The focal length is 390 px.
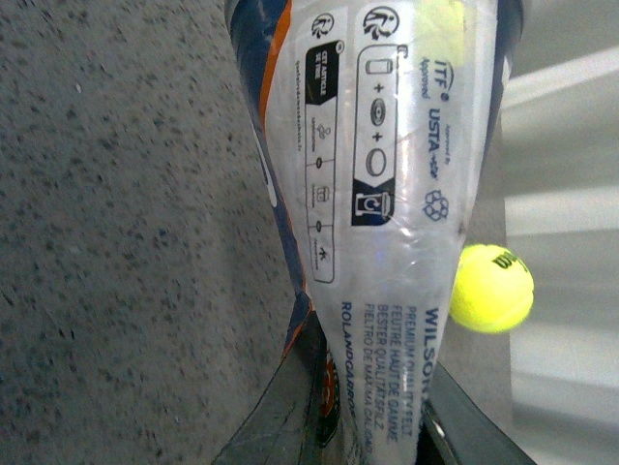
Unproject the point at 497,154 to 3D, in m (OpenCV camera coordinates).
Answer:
(0.224, -0.099, 0.458)

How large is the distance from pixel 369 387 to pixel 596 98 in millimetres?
470

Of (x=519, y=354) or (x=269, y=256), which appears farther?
(x=519, y=354)

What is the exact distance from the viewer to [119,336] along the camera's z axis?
0.134m

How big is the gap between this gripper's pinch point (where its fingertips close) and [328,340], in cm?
3.1

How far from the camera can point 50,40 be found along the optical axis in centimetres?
12.5

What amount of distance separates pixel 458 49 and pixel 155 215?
0.395 ft

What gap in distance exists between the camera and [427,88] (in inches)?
2.39

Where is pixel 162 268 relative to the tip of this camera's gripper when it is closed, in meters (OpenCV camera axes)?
(-0.064, -0.010, 0.047)

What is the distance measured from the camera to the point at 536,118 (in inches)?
17.36

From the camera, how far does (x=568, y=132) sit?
0.432 meters

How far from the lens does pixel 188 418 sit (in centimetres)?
15.1

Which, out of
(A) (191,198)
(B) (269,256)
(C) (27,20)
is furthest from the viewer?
(B) (269,256)

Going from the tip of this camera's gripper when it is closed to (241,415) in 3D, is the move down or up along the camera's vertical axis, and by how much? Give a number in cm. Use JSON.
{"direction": "down", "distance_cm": 5.6}

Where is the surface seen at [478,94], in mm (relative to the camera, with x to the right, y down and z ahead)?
(28, -24, 64)

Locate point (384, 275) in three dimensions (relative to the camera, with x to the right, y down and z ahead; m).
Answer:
(0.012, 0.006, 0.062)

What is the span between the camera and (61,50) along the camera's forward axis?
0.416 ft

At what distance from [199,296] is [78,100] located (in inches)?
3.28

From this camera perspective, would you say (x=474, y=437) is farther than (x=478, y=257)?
No

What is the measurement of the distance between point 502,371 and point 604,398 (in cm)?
9.3

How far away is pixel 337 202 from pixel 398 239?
12 millimetres

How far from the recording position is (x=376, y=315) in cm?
6.3

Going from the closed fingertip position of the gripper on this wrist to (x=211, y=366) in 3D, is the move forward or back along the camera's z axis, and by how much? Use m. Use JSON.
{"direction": "forward", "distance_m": 0.059}

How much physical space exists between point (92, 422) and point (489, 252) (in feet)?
0.868

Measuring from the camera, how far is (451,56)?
0.061m

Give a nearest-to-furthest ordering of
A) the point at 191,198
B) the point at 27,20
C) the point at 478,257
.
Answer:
the point at 27,20, the point at 191,198, the point at 478,257

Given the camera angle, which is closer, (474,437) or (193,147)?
(474,437)
